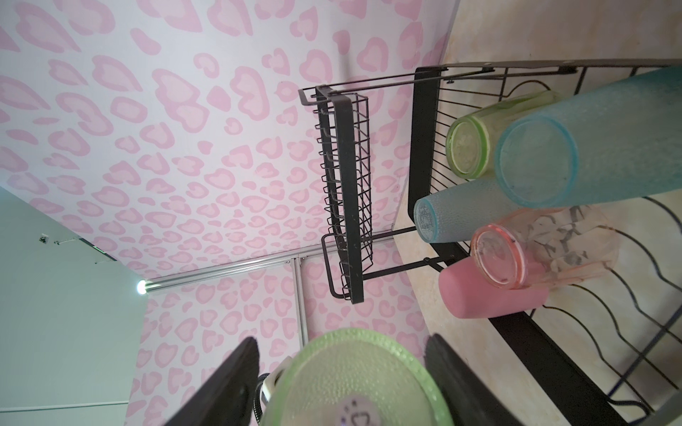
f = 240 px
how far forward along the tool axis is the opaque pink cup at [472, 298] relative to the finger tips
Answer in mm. approx. 150 millimeters
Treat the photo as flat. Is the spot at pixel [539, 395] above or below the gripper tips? below
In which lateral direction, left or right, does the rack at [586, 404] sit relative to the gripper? right
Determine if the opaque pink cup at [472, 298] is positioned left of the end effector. nope
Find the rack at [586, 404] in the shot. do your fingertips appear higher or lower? higher
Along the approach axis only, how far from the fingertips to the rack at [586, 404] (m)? approx. 0.075 meters
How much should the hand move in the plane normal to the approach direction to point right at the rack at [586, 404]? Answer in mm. 250 millimeters to the right; 180 millimeters down
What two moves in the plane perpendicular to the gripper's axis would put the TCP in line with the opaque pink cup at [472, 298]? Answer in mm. 157 millimeters to the right; 121 millimeters down
